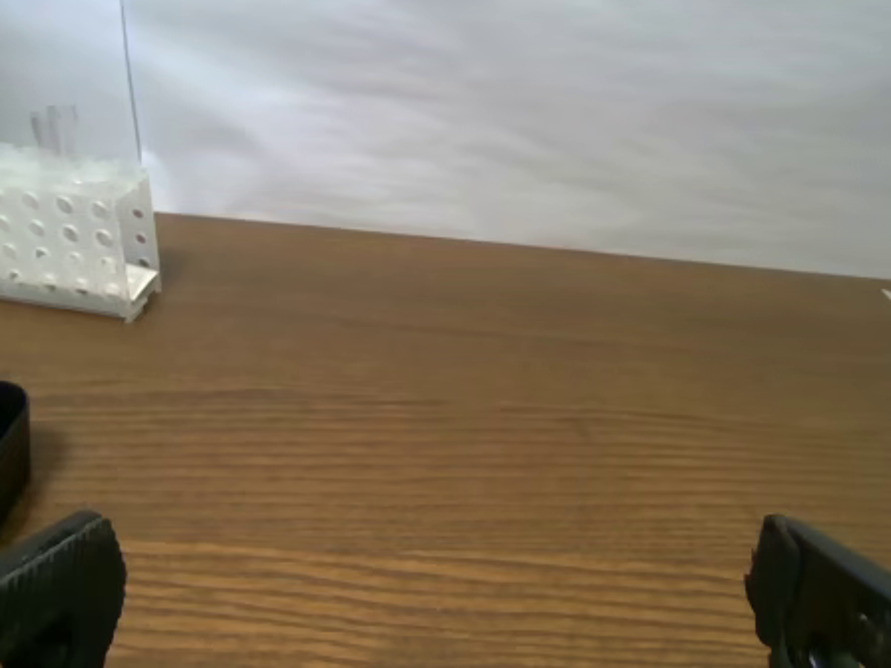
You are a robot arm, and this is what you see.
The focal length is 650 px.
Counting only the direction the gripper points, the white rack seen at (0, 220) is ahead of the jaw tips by 30 cm.
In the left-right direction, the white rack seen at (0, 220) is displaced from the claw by 30 cm left.
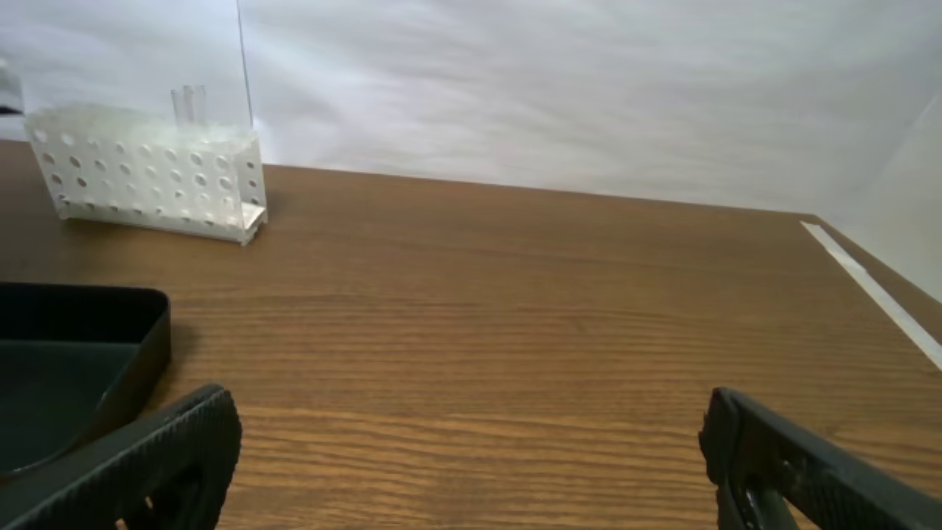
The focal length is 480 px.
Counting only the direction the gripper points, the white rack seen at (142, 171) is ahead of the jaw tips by 30 cm.
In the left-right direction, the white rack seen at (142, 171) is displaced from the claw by 30 cm left.
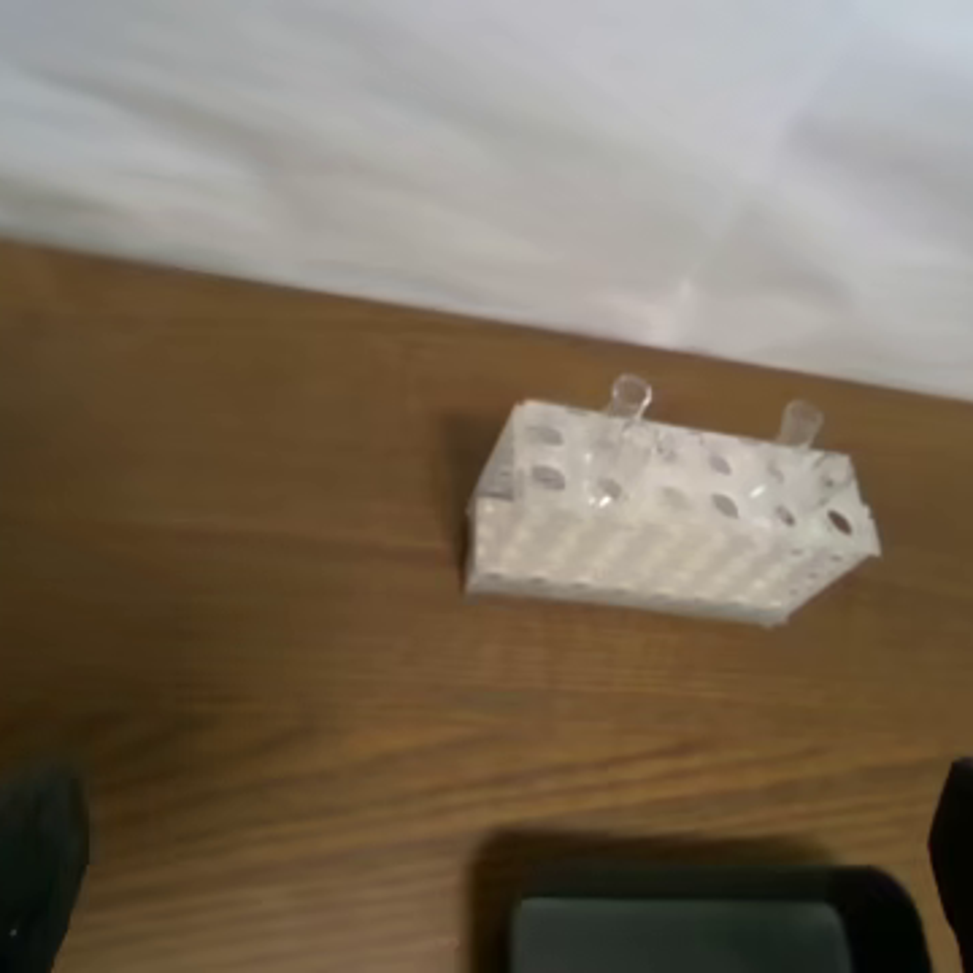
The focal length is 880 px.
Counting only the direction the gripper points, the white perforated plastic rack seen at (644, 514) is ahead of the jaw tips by 28 cm.
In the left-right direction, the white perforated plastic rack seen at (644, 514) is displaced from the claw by 5 cm right.
